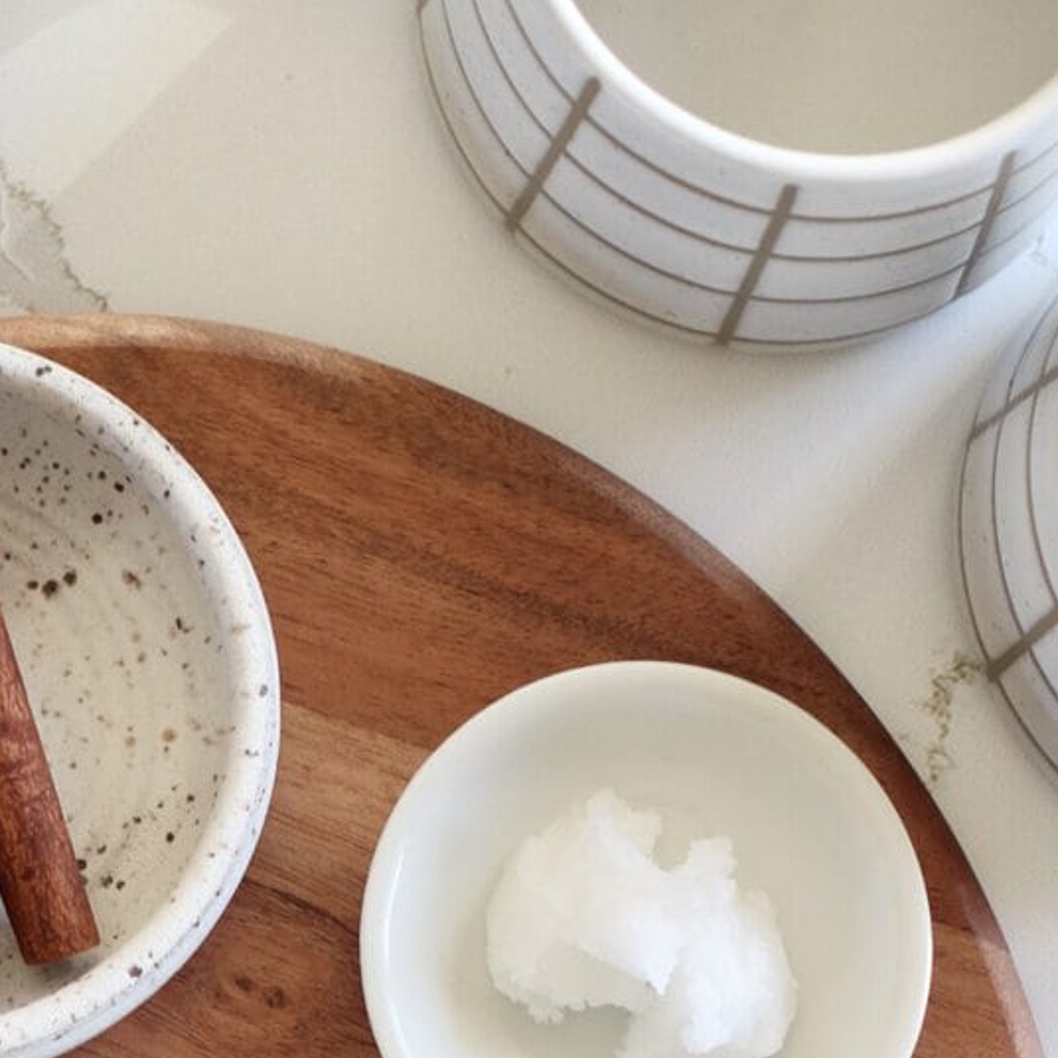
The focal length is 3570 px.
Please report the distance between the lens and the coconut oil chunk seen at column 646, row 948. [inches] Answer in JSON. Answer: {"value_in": 16.5}
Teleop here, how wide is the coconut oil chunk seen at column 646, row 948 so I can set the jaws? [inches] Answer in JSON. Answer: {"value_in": 1.6}
